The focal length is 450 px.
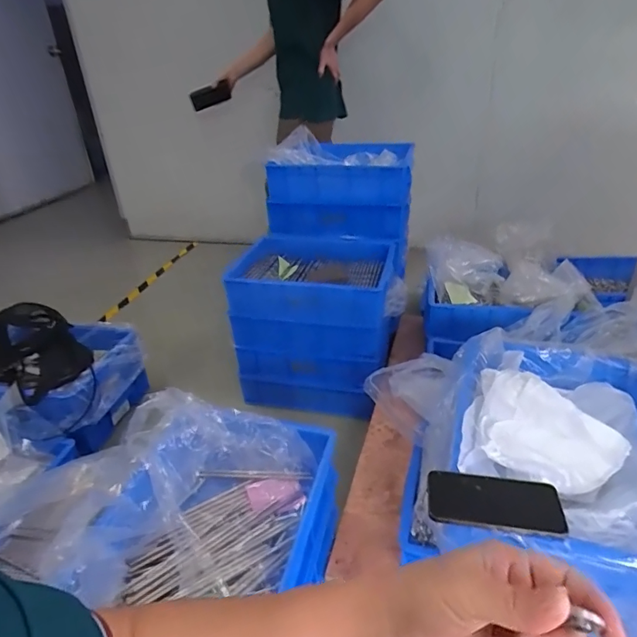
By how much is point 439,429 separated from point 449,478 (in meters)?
0.197

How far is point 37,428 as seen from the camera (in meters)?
1.128

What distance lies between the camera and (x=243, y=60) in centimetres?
148.4

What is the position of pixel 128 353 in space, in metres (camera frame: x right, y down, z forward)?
(-0.542, 0.099, 1.275)

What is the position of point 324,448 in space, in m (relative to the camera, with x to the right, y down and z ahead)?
(0.011, 0.227, 0.780)

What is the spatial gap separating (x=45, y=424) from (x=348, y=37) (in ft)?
4.581

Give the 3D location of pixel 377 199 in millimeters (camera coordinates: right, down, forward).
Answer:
(161, -322, 1215)

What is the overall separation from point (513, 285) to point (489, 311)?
0.287ft

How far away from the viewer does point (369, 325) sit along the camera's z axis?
42.75 inches

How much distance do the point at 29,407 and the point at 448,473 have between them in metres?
1.015

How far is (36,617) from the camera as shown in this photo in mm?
251

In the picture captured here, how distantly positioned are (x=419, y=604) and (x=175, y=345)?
1.158 m

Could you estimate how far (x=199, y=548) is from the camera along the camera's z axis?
69.1 cm

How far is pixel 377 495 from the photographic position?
37.23 inches

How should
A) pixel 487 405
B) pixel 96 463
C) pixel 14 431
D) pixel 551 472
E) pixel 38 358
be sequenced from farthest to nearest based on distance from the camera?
pixel 38 358, pixel 14 431, pixel 96 463, pixel 487 405, pixel 551 472

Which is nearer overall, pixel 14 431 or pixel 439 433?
pixel 439 433

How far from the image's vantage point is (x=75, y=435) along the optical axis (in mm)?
1149

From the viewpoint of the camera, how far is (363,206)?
4.110ft

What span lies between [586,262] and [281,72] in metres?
1.232

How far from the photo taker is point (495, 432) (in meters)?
0.656

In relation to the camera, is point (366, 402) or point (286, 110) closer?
point (366, 402)

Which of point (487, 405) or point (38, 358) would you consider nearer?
point (487, 405)

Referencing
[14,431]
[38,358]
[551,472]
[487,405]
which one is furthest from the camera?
[38,358]
